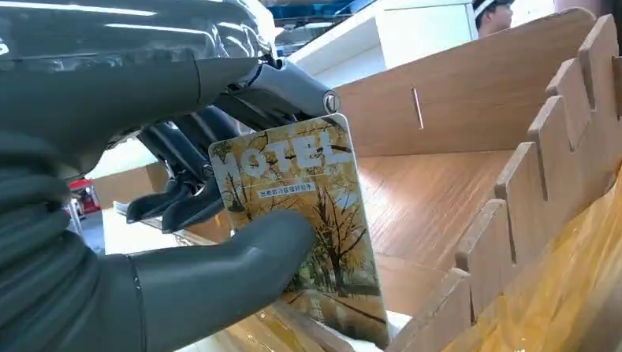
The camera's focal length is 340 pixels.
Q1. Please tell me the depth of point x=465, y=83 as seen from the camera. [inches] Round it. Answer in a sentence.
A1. In camera coordinates, point x=465, y=83 has a depth of 7 inches.

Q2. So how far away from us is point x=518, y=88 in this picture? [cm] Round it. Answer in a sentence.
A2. From the lens, point x=518, y=88 is about 17 centimeters away.

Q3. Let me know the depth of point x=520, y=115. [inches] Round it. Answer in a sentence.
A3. The range from the camera to point x=520, y=115 is 7 inches.

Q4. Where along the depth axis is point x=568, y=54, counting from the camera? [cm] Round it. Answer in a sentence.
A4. The range from the camera to point x=568, y=54 is 15 centimeters.

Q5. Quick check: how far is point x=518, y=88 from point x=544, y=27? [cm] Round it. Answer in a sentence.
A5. Between point x=518, y=88 and point x=544, y=27, the distance is 3 centimeters.

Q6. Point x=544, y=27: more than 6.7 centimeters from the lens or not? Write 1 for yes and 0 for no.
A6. 1

